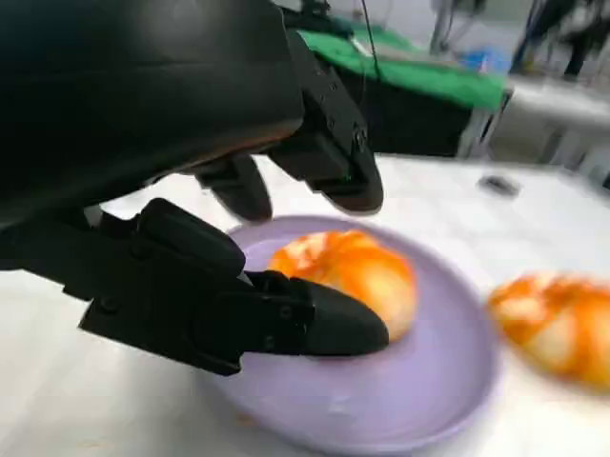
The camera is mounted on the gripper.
How far from the camera would you say the spot at pixel (449, 39) is (centimetres)?
about 124.5 centimetres
What's the distance between the spot at pixel (496, 228) and the spot at pixel (498, 141) (centimetres)?
about 51.9 centimetres
Estimate the true distance between the spot at pixel (474, 242) and the spot at pixel (393, 159). I need it in centimetres.
about 21.6 centimetres
I'd like the distance from the camera to the spot at pixel (474, 242). I need it in centimetres.
about 39.4 centimetres
From where this photo was taken, how far away is the spot at pixel (35, 285) (centimetres)?
about 24.6 centimetres
distance from camera to the spot at pixel (393, 159) (centimetres)?
about 56.7 centimetres
